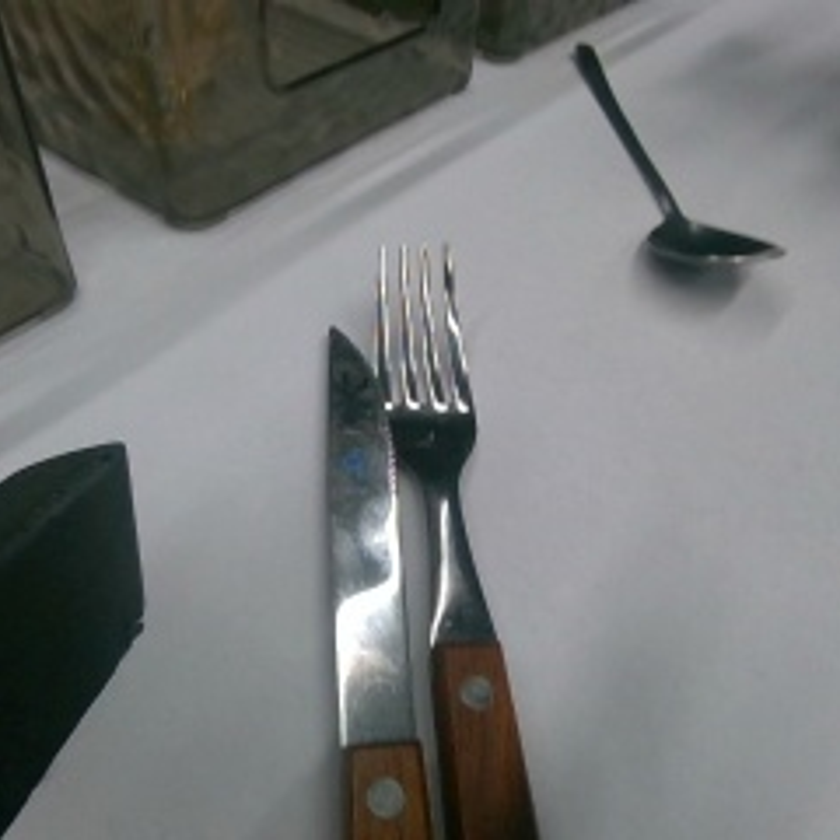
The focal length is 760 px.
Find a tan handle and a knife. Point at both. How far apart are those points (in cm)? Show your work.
Tan handle: pixel (484, 775), depth: about 12.3 cm
Knife: pixel (383, 687), depth: about 13.4 cm
Gap in the image plane: about 2.0 cm
Depth gap = 13.4 - 12.3 = 1.1 cm
Distance = sqrt(gap in the image plane^2 + depth gap^2) = sqrt(2.0^2 + 1.1^2) = 2.3 cm
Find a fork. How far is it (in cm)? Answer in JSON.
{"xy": [421, 358], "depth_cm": 20.0}
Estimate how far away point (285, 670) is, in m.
0.141
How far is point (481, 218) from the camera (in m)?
0.247
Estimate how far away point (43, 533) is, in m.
0.070
